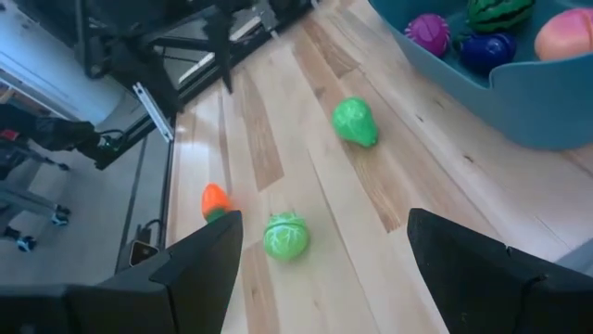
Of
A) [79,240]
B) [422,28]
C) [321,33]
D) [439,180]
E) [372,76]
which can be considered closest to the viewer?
[439,180]

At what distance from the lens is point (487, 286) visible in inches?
2.67

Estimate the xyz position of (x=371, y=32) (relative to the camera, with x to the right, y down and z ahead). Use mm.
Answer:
(117, -220, 481)

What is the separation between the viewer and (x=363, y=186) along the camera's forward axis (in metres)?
0.334

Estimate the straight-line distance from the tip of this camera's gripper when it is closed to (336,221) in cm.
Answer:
22.4

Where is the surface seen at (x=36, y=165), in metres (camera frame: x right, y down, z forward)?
(-2.912, -0.042, 3.324)

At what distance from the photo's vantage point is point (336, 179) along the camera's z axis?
0.359 m

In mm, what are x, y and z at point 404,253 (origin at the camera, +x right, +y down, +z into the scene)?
(96, 76, 272)

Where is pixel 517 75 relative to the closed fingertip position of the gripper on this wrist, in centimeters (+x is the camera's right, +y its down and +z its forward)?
(12.6, -7.7, 7.7)

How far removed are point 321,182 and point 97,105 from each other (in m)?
4.216

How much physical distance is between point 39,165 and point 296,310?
4.271 meters

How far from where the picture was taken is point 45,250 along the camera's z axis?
2.815 meters

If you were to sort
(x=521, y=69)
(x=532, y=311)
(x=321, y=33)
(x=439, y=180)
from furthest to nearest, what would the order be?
(x=321, y=33)
(x=439, y=180)
(x=521, y=69)
(x=532, y=311)

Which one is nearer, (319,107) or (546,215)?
(546,215)

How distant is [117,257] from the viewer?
208.5 cm

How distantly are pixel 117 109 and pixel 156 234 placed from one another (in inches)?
152.88

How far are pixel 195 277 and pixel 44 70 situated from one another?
14.567 feet

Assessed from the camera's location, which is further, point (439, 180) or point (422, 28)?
point (422, 28)

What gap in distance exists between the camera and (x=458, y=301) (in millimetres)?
79

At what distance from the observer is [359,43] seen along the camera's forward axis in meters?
0.482

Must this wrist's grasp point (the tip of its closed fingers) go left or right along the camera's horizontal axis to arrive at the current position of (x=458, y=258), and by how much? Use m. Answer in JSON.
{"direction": "right", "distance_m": 0.031}

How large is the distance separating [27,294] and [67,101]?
4.483 m

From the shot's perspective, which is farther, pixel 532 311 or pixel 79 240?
pixel 79 240

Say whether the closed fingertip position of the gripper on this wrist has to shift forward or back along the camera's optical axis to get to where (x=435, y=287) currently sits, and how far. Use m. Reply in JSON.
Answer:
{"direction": "back", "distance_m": 0.020}

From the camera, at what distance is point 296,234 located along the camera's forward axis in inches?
12.13

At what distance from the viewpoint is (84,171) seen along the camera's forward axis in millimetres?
3415

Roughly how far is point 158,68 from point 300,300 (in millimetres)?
282
